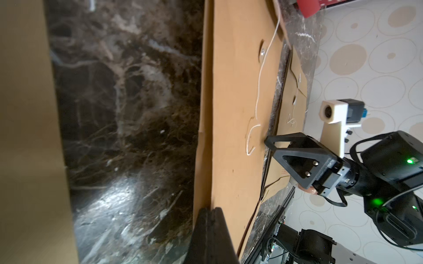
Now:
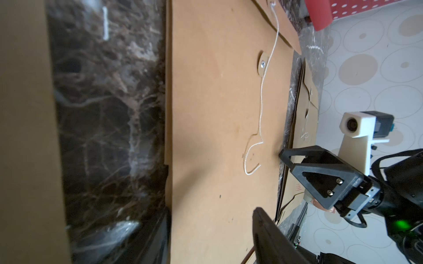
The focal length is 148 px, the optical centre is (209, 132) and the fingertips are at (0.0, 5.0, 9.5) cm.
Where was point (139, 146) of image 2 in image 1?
[125, 108]
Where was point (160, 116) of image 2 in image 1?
[143, 84]
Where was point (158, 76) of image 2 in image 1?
[140, 48]
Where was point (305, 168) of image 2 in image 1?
[284, 152]
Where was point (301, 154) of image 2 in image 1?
[285, 140]
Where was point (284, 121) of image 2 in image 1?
[271, 106]
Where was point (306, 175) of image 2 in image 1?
[287, 159]
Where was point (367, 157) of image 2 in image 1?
[341, 141]
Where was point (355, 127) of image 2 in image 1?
[330, 114]
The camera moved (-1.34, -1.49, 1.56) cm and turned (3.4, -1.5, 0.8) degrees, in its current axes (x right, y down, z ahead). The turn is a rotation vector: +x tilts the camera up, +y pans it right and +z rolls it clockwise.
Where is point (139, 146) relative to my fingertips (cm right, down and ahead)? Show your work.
Match in image 1: (125, 108)
Lens distortion: small, but non-square pixels can throw off triangulation
Depth ≈ 8.1 cm
Right of the camera = (x − centre x) × depth / focal length = (139 − 209) × 8.1 / 148 = -3.8 cm
Down from the camera = (y − centre y) × depth / focal length = (146 − 132) × 8.1 / 148 = 0.8 cm
From the fingertips = (right, down, depth) − fingertips = (-3.8, 0.8, 8.1) − (0.0, 5.0, 9.5) = (-3.8, -4.2, -1.4) cm
Between the fingers? no
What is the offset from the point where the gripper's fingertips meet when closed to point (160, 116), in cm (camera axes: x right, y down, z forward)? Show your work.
Match in image 1: (143, 84)
Lens distortion: small, but non-square pixels can throw off triangulation
Depth ≈ 8.8 cm
Right of the camera = (x − centre x) × depth / focal length = (160 − 209) × 8.8 / 148 = -2.9 cm
Down from the camera = (y − centre y) × depth / focal length = (116 − 132) × 8.8 / 148 = -1.0 cm
From the fingertips = (right, down, depth) − fingertips = (-2.9, -1.0, 8.8) − (0.0, 5.0, 9.5) = (-2.9, -6.0, -0.7) cm
Between the fingers? no
